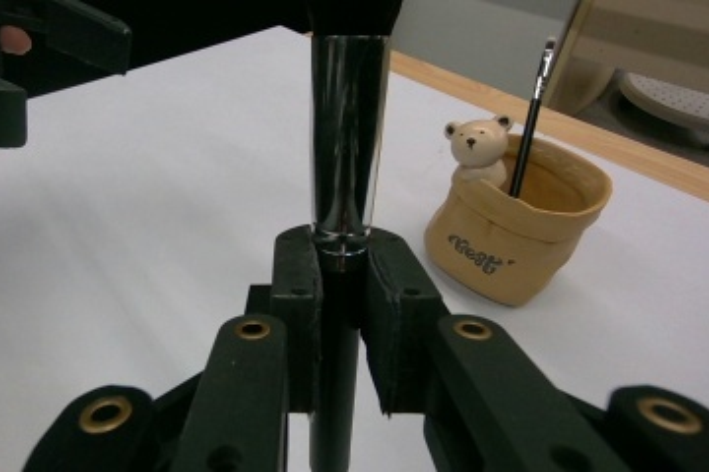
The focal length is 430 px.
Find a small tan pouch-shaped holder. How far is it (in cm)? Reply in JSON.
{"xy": [501, 240], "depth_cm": 23.1}
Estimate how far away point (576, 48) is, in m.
1.251
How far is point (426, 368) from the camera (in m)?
0.076
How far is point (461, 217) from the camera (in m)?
0.246
